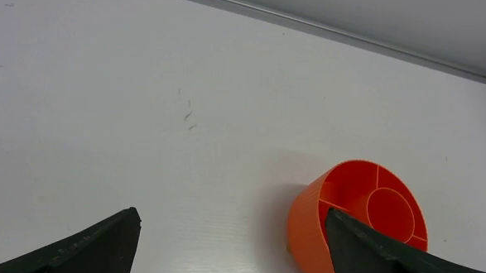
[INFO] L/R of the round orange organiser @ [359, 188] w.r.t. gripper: right
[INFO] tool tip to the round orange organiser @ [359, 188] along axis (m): 0.17
